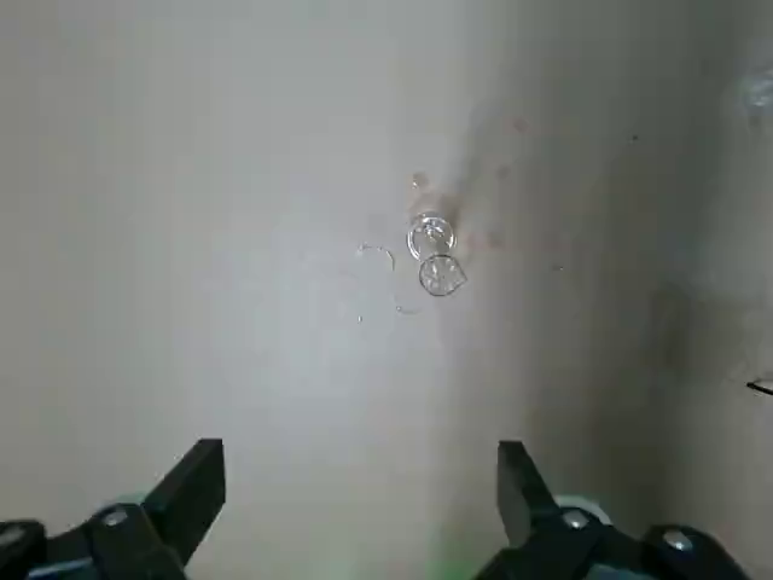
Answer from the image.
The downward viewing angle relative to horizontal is 77°.
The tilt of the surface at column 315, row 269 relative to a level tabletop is 0°.
